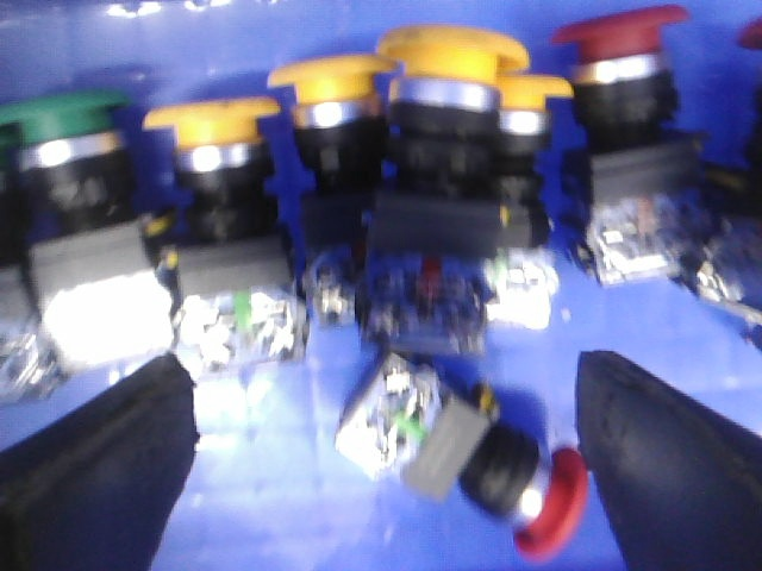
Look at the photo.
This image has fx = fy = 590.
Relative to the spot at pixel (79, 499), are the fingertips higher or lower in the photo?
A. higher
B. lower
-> A
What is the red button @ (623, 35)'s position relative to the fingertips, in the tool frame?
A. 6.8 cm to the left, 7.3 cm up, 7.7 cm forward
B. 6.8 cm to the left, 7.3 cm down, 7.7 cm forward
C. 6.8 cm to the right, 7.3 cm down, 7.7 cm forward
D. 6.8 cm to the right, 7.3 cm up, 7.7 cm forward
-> D
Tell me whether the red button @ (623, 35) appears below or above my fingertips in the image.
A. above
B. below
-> A
